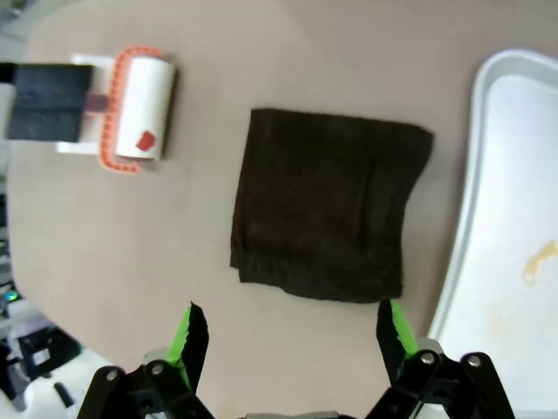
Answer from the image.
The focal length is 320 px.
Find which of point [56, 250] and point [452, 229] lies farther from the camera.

point [56, 250]

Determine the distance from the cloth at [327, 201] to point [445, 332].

16.2 cm

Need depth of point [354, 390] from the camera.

28.9 cm

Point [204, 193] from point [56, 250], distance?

33.2 cm

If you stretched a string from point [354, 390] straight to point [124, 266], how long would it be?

31.6 cm

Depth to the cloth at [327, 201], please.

27.0 cm

